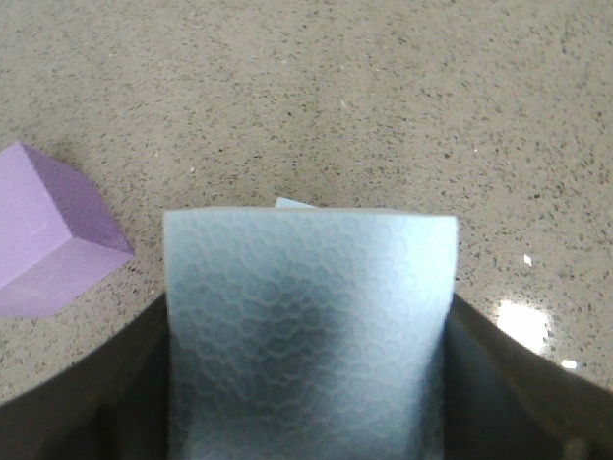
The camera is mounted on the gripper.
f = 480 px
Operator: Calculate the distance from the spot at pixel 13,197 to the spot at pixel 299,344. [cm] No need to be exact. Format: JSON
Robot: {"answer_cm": 19}
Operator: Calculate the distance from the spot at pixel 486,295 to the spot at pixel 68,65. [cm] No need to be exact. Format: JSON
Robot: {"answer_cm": 29}
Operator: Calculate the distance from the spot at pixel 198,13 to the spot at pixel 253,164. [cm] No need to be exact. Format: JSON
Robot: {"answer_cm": 11}
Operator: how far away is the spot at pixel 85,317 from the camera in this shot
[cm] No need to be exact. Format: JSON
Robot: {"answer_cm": 27}
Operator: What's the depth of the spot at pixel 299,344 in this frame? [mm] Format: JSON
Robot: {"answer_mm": 94}
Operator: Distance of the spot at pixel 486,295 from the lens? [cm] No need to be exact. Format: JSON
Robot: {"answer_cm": 25}
